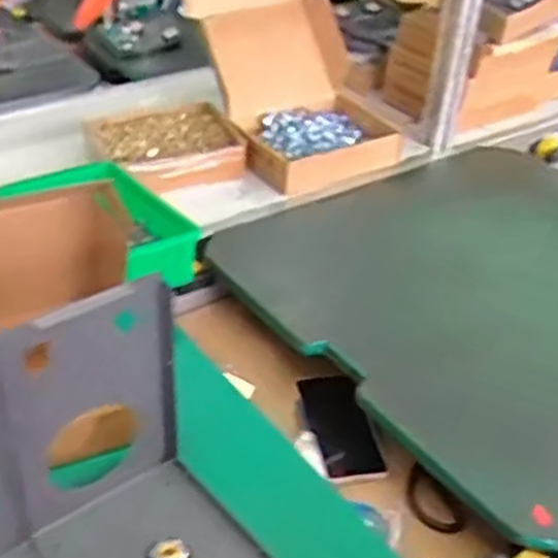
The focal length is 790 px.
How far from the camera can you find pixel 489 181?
128.5 centimetres

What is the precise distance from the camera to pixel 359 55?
1.469 metres

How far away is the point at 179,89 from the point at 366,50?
1.117 ft

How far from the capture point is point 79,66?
1.503 metres

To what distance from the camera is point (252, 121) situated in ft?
4.142

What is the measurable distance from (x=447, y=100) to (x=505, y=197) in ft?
0.621

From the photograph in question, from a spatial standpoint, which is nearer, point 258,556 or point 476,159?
point 258,556

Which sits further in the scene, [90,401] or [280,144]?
[280,144]

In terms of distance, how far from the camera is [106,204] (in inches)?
27.38

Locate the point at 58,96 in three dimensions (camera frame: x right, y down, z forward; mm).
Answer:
(-426, -352, 1523)

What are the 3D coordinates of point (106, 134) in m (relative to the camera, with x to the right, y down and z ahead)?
(-0.263, -0.219, 1.204)

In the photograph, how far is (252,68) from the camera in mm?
1244

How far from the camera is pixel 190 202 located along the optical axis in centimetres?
119.1

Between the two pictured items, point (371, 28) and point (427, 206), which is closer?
point (427, 206)

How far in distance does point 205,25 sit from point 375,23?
0.332 meters

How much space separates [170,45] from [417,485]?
1.070 m

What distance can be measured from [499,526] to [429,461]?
8.4cm

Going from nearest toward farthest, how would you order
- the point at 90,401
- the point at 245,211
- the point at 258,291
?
1. the point at 90,401
2. the point at 245,211
3. the point at 258,291

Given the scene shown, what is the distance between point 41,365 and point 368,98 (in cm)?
100.6

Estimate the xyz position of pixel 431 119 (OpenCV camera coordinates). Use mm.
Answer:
(243, -255, 1314)

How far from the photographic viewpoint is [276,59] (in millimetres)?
1251

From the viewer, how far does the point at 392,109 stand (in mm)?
1433

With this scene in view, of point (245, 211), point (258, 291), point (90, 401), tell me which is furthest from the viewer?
point (258, 291)
